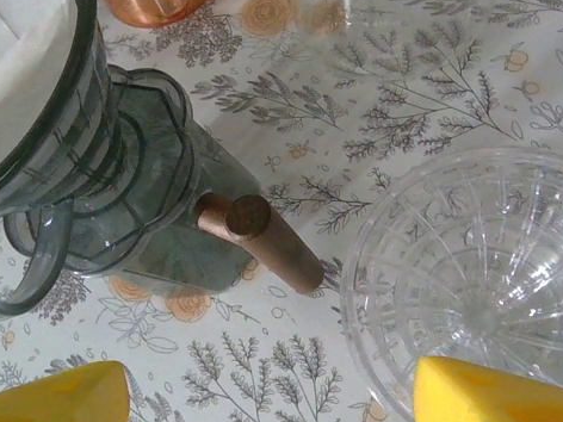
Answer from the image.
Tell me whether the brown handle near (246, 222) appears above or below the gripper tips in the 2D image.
above
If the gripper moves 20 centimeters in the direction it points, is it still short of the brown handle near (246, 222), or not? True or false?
false
